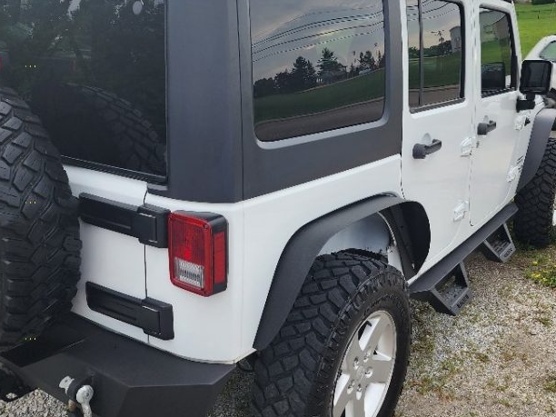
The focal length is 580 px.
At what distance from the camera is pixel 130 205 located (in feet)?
6.48

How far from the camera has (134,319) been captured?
2074mm

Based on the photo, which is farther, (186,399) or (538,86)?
(538,86)

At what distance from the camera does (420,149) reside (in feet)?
9.32

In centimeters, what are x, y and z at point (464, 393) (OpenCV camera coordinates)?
(101, 100, 311)

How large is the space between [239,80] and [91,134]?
0.64m

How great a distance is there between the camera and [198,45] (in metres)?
1.76

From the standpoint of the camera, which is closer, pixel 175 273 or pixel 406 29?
pixel 175 273

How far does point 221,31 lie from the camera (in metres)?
1.75

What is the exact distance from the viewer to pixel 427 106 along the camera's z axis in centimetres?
296

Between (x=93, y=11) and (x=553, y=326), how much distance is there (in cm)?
339

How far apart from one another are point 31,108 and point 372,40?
1.42 m

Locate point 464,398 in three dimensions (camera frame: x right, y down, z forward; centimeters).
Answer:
(99, 101, 307)

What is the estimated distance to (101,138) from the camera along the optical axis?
81.1 inches

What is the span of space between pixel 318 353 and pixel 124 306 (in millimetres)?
727

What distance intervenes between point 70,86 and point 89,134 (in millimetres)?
192

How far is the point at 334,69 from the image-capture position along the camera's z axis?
2.28 m

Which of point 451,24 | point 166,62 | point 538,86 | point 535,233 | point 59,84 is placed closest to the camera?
point 166,62

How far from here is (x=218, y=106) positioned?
1774 millimetres

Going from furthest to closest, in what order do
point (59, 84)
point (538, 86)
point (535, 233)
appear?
point (535, 233) > point (538, 86) > point (59, 84)

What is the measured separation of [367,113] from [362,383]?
1.15 meters

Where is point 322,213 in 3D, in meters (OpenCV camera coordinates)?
(0.18, 0.02, 2.25)

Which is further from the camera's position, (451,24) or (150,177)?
(451,24)
